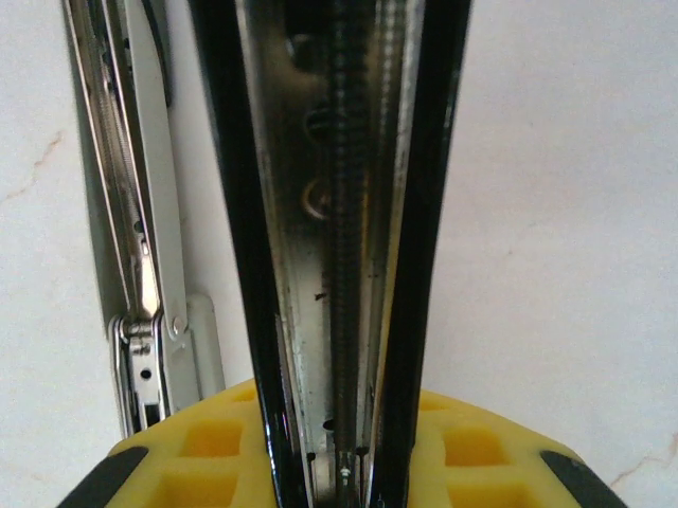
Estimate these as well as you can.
- Under 0.07 m from the camera, the magazine at (126, 213)?
= Nope
- I want to know how far the point at (83, 247) is from the point at (201, 181). In m, please. No need to be exact. Just the number.
= 0.06
- which one is more distant the point at (265, 447) or the point at (201, 181)
= point at (201, 181)
- From where this photo was taken, how far away is the point at (180, 129) (m)? No need to be exact. Just the number.
= 0.16
- Could you estimate how far the point at (69, 324) is from the camera (m)? No need to be exact. Just the number.
= 0.17
- How far back from the lens is the point at (83, 247) (m)? No need to be exact. Just the number.
= 0.17
- Distance of the point at (504, 254) from the lens (m)? No need to be exact. Just the number.
= 0.15
